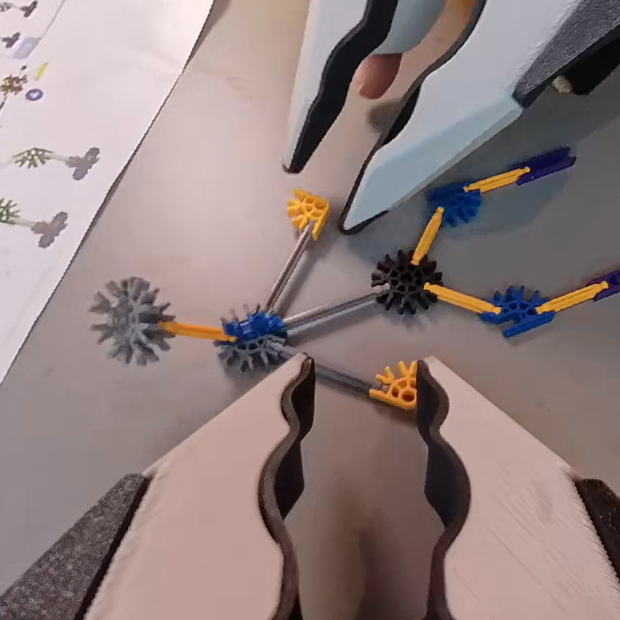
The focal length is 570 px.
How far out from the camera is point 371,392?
0.169m

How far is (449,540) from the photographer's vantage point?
0.076m

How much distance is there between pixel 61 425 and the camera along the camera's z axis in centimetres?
18.0

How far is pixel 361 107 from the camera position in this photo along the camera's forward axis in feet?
0.785

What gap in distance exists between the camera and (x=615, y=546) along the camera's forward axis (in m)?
0.072

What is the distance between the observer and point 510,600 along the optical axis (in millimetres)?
65

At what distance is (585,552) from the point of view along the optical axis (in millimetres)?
72

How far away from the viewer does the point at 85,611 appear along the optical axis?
0.227 feet
